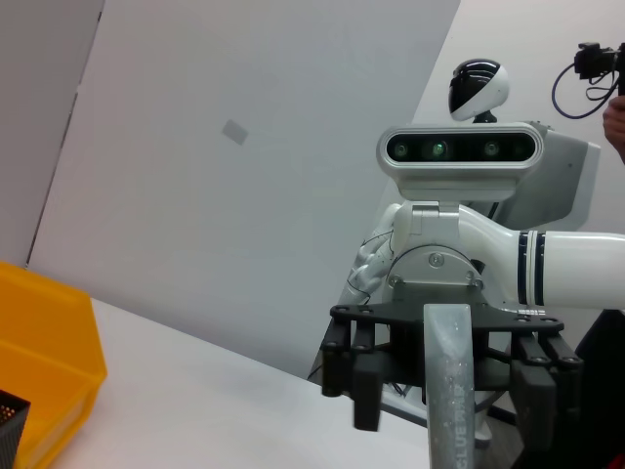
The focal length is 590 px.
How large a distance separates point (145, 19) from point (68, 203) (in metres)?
0.252

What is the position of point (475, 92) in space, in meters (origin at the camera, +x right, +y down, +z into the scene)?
(0.547, -0.468, 1.934)

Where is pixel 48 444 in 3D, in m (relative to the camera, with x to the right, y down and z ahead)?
(-0.176, 0.142, 0.412)

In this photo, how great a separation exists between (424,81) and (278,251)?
28.0cm

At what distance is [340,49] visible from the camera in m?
0.722

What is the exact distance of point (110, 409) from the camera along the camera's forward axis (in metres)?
0.555

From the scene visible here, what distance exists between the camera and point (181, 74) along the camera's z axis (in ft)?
2.406

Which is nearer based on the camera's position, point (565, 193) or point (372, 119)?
point (372, 119)

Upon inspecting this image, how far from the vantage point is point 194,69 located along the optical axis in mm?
731

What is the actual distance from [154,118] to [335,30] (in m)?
0.247

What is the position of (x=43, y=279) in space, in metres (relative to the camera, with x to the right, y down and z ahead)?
(-0.209, 0.034, 0.479)

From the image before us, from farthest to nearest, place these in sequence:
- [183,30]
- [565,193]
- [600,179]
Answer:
[600,179]
[565,193]
[183,30]

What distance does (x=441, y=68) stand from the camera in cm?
251.0

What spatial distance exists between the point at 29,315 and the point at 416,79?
503mm

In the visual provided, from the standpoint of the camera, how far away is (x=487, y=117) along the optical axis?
1963 mm

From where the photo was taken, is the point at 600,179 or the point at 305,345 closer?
the point at 305,345

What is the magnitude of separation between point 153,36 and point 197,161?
157mm

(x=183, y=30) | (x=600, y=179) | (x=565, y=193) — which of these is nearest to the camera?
(x=183, y=30)

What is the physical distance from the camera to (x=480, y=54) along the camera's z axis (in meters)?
2.498

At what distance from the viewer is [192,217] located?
0.771 meters

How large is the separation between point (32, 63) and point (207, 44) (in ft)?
0.658

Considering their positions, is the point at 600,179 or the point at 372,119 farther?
the point at 600,179

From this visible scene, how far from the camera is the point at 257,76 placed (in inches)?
28.77
